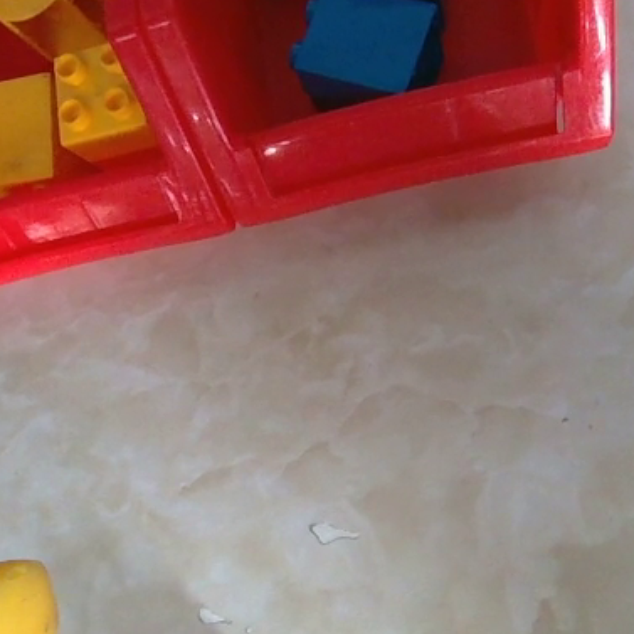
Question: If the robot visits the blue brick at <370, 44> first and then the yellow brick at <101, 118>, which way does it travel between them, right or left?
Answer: Left.

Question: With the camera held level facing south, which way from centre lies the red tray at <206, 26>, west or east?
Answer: East.

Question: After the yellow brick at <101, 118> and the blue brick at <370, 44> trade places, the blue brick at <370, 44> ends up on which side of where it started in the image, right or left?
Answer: Left.

